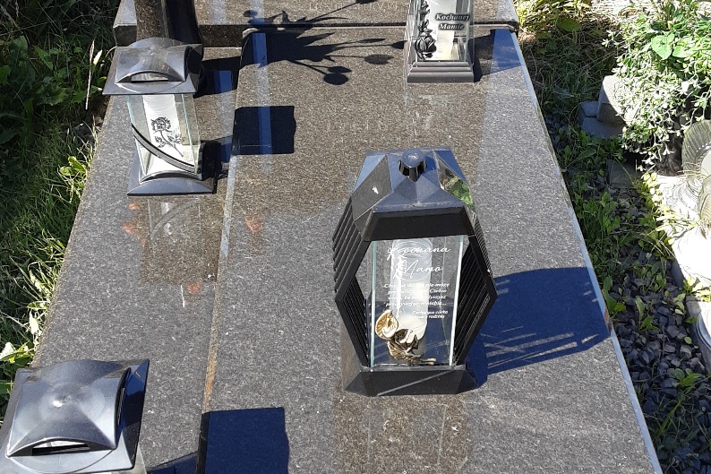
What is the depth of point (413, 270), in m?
1.210
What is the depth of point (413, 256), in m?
1.210
